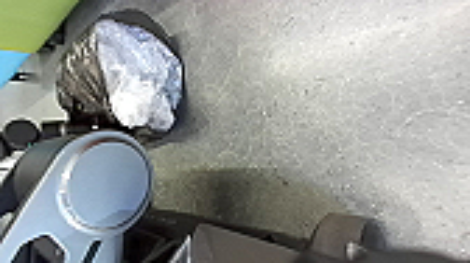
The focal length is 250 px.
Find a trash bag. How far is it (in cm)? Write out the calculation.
Pixel: (118, 82)
Endpoints: (62, 63), (181, 74)
Span in the image = √((181 - 62)² + (74 - 63)²) = 120 px
Real span ≈ 24.8 cm
Distance from the camera = focal length × real span / span in the image = 250 × 24.8 / 120 = 51.7 cm
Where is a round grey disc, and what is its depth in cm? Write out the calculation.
Pixel: (107, 186)
Endpoints: (74, 168), (141, 202)
Span in the image = √((141 - 74)² + (202 - 168)²) = 75 px
Real span ≈ 9.1 cm
Distance from the camera = focal length × real span / span in the image = 250 × 9.1 / 75 = 30.3 cm
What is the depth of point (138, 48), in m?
0.51
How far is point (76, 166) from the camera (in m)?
0.28
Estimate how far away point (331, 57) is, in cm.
40.0
